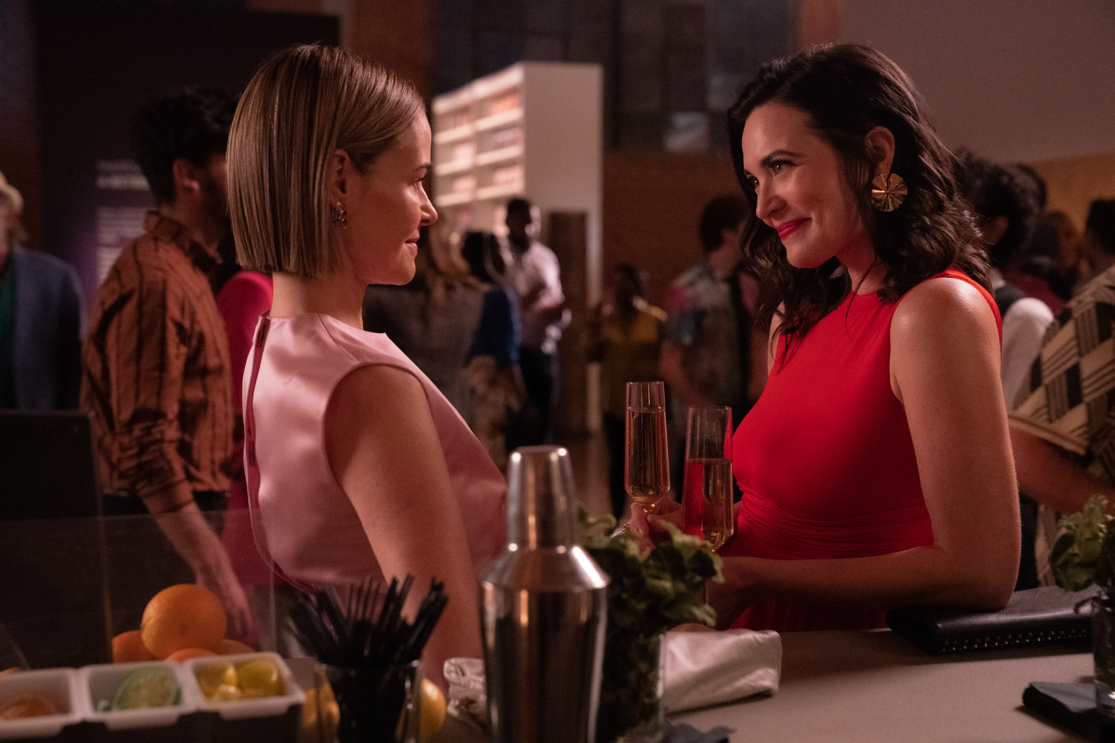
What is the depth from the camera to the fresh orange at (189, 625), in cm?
156.5
